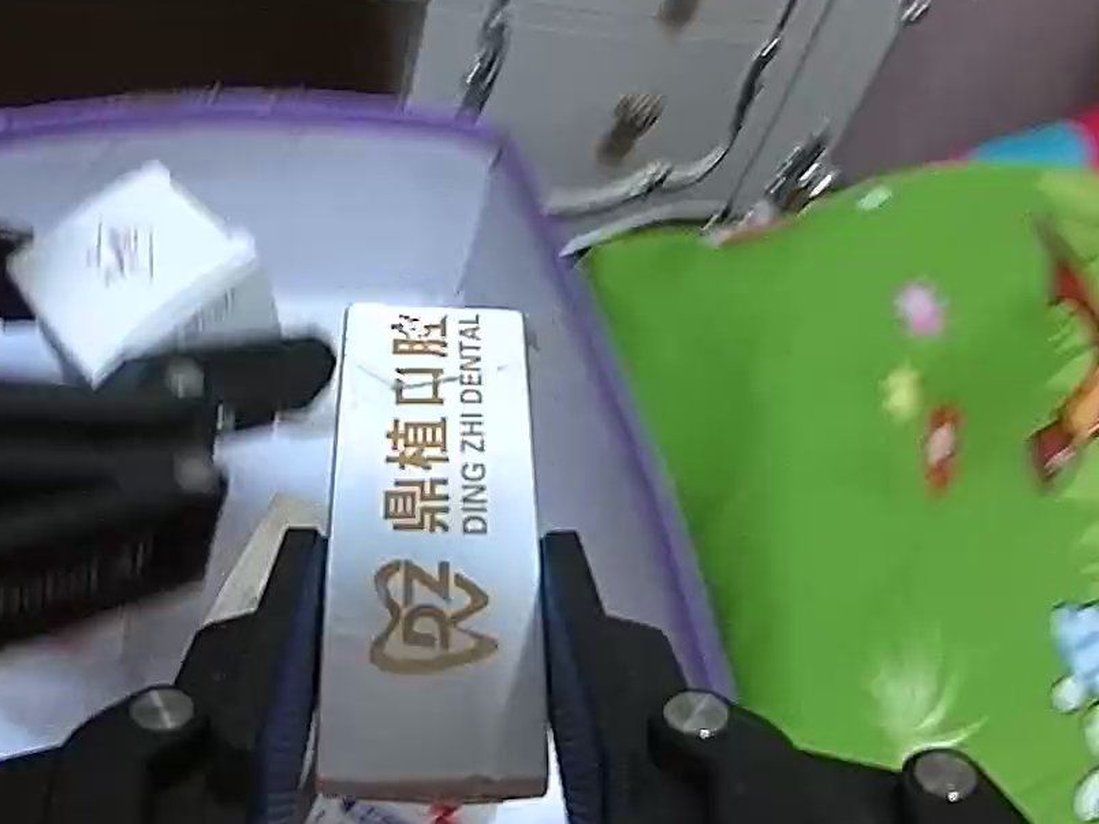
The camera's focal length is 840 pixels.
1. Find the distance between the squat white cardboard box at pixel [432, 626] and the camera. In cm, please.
10.6 centimetres.
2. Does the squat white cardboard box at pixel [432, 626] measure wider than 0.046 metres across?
Nope.
